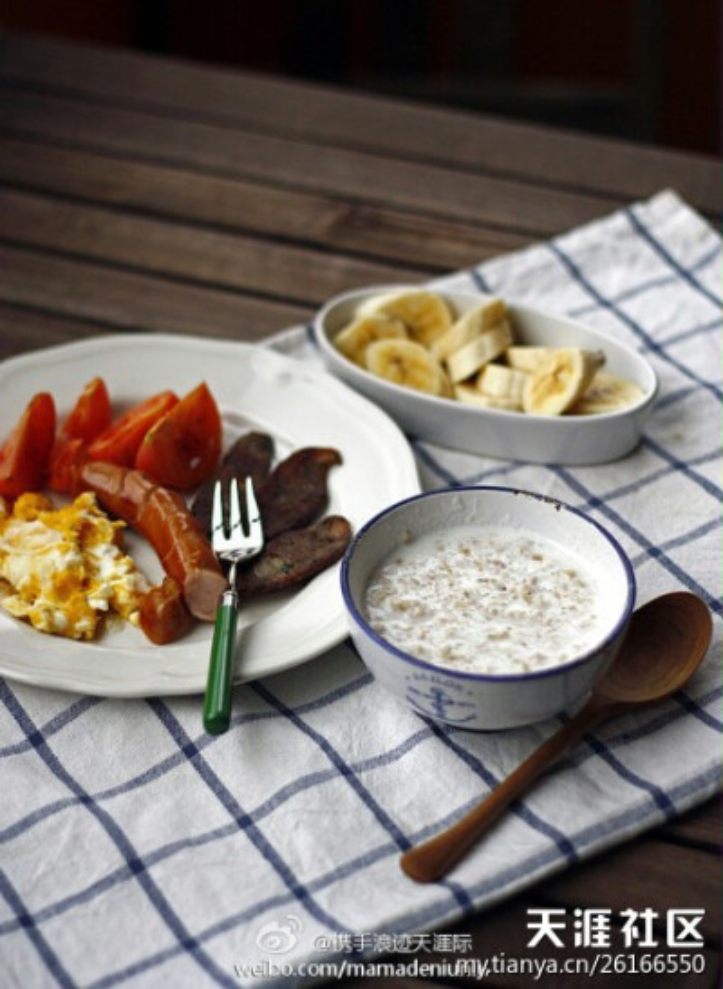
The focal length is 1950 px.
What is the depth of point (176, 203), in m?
1.17
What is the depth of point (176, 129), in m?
1.25
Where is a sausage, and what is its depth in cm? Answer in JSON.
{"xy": [161, 530], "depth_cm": 87.3}
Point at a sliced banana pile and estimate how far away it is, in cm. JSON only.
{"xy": [476, 358], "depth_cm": 98.4}
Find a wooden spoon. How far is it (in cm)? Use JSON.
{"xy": [620, 689], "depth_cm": 80.4}
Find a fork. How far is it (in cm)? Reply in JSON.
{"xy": [230, 597], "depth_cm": 83.3}
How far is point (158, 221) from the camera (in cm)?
115.3
